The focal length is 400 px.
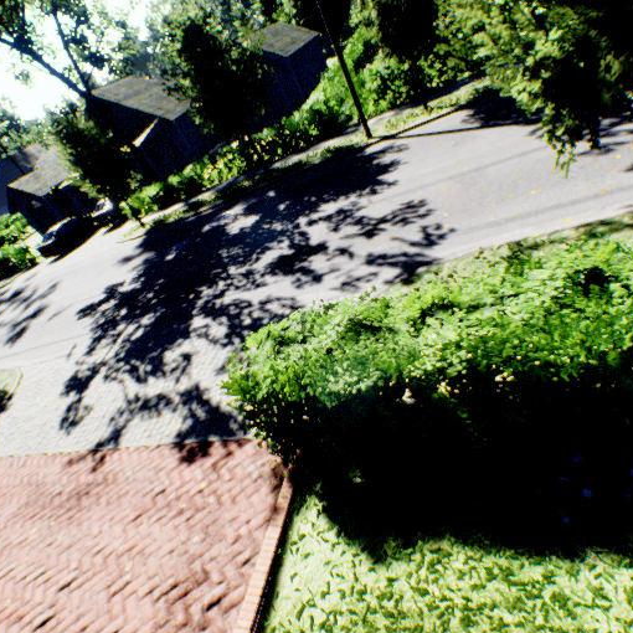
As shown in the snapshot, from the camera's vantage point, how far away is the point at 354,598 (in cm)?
398

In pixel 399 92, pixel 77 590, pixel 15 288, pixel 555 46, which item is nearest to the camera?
pixel 555 46

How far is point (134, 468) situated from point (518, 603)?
5.93 meters

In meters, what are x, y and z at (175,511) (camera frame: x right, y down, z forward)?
(-2.00, 2.75, 5.69)

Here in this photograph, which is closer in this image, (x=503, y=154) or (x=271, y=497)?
(x=271, y=497)

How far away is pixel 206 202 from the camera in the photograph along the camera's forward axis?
61.6 ft

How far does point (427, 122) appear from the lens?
14.0 meters

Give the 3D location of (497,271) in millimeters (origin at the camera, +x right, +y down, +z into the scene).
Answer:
(1831, -471, 4088)

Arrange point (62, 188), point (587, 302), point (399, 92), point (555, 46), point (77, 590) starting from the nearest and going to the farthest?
1. point (587, 302)
2. point (555, 46)
3. point (77, 590)
4. point (399, 92)
5. point (62, 188)

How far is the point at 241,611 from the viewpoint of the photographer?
4154 millimetres

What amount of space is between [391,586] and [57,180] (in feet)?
138

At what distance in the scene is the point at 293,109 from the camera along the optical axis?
89.1 feet

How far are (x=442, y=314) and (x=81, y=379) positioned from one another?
9.89 m

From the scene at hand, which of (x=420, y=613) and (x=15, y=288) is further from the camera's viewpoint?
(x=15, y=288)

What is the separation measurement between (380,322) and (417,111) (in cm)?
1384

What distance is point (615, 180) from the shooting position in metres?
7.21

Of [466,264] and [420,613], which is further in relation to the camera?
[466,264]

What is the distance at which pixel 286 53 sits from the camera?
990 inches

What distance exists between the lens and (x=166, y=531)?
17.9 ft

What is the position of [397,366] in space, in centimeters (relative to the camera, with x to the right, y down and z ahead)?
(77, 47, 386)

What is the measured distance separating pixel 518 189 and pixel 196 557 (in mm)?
8665

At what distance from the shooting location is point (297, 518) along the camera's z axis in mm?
4848

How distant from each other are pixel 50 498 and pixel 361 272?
7239 millimetres
